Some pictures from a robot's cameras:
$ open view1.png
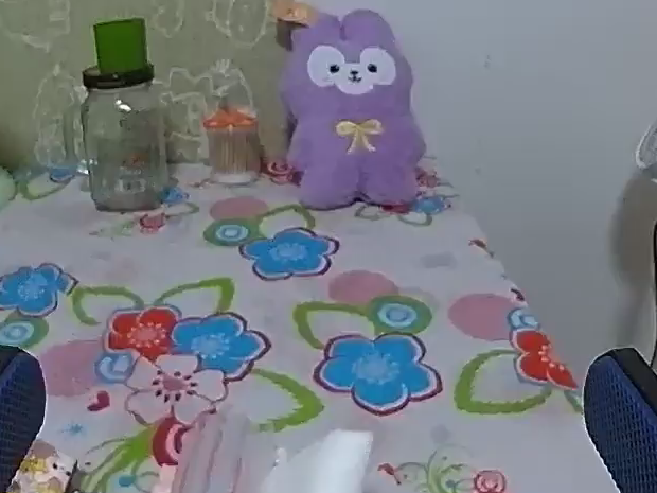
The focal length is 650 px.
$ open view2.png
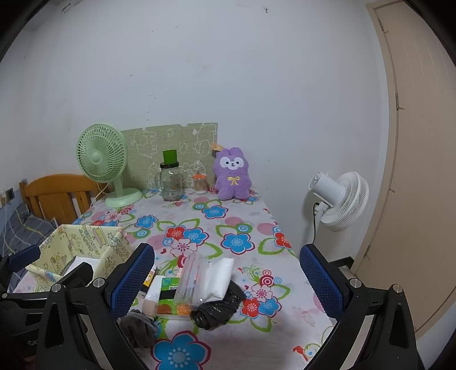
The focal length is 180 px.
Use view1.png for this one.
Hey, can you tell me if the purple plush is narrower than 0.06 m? Nope
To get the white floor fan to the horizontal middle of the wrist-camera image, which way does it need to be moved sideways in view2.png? Left
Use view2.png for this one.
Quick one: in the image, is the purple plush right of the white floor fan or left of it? Left
